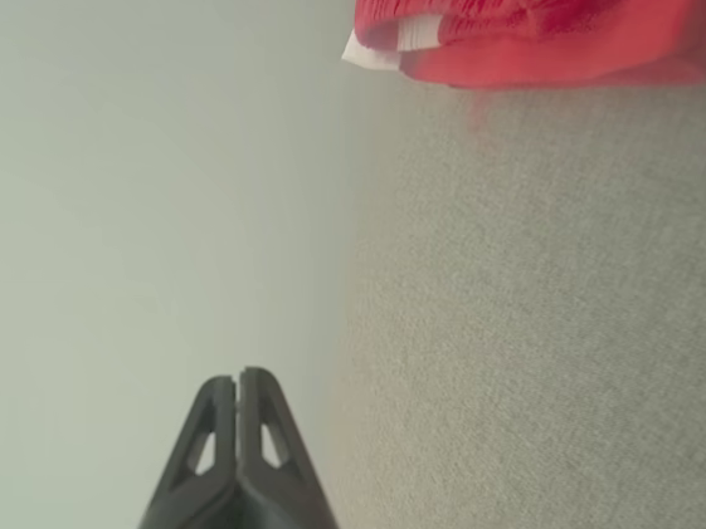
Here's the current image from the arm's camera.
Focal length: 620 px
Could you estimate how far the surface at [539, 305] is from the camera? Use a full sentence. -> From where the picture was taken, the surface at [539, 305] is about 23.3 centimetres away.
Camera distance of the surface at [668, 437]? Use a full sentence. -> From the viewpoint of this photo, the surface at [668, 437] is 18.3 centimetres away.
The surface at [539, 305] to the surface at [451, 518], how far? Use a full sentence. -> Going straight from the surface at [539, 305] to the surface at [451, 518] covers 13.0 centimetres.
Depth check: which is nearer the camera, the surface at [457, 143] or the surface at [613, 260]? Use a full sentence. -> Measured from the camera, the closer of the surface at [457, 143] and the surface at [613, 260] is the surface at [613, 260].
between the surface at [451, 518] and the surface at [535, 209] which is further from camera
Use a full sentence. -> Of the surface at [451, 518] and the surface at [535, 209], the one farther from the camera is the surface at [451, 518].
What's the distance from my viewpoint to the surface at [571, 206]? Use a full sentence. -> The estimated depth of the surface at [571, 206] from the camera is 21.7 centimetres.
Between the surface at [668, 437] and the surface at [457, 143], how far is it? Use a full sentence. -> Measured in 3D, the distance from the surface at [457, 143] to the surface at [668, 437] is 15.2 centimetres.
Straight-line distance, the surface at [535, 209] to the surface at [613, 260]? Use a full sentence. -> The direct distance between the surface at [535, 209] and the surface at [613, 260] works out to 4.1 centimetres.
